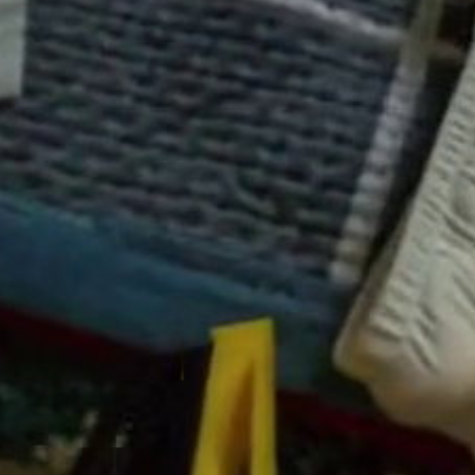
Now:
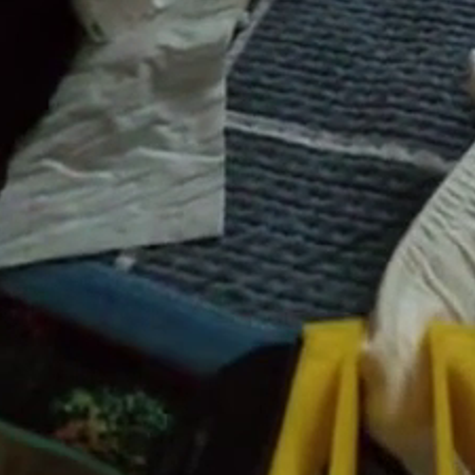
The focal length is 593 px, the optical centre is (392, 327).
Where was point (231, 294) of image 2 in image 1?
[28, 177]
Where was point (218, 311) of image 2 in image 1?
[12, 202]
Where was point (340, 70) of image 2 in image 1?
out of view
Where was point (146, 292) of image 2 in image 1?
out of view
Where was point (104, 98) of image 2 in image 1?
out of view
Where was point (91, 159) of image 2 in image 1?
out of view
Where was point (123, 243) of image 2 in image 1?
out of view
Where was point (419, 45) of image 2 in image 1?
out of view
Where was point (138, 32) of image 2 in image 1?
out of view
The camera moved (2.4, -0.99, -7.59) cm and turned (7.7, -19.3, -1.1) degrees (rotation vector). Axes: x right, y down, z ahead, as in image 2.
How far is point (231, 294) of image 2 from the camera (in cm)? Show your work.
Same point in image 1: (28, 177)
Lens distortion: too large to triangulate
Depth by eye ≈ 29.4 cm
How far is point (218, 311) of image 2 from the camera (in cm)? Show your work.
Same point in image 1: (12, 202)
Lens distortion: too large to triangulate
Depth by eye ≈ 29.1 cm
